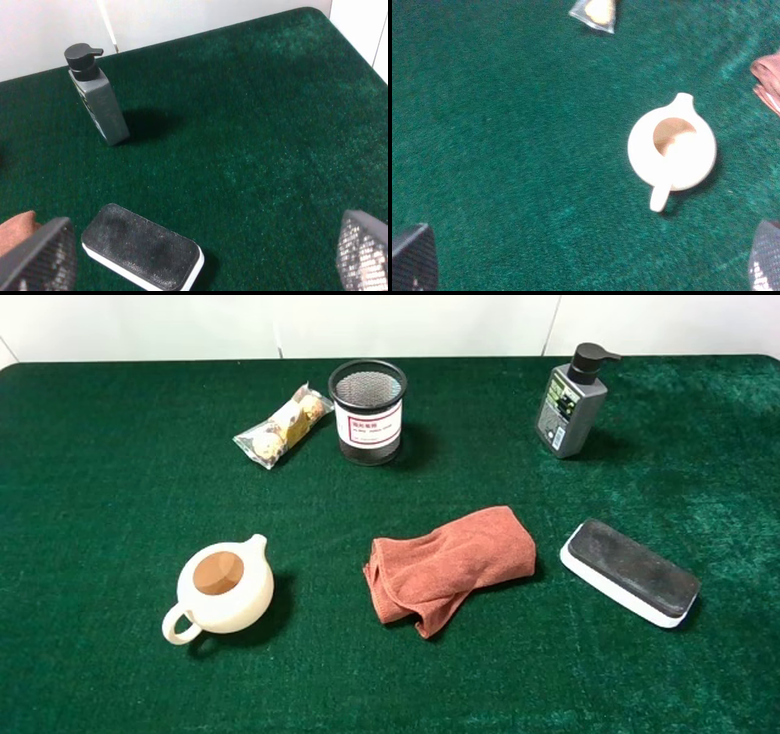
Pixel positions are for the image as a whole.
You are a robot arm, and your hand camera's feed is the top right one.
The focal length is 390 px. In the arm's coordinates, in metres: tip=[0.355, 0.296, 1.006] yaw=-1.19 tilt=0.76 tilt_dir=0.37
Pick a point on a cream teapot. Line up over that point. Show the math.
Cream teapot: pixel (671, 151)
Spot straight below the gripper: (581, 282)
Gap right in the image ≈ 0.104 m
Gap up in the image ≈ 0.138 m
Image right, in the arm's axes = (cos(yaw), sin(yaw)) = (cos(-1.19), sin(-1.19)) = (0.372, -0.928)
Image up, in the arm's axes = (-sin(yaw), cos(yaw)) = (0.928, 0.372)
Move = gap right × image right + gap up × image up = 0.104 × (0.372, -0.928) + 0.138 × (0.928, 0.372) = (0.167, -0.045) m
Target = tip + move = (0.355, 0.296) + (0.167, -0.045) = (0.522, 0.251) m
Length of the move = √(0.167² + (-0.045)²) = 0.173 m
Lined up before the move (within 0.02 m)? 0.173 ≥ 0.02, so no
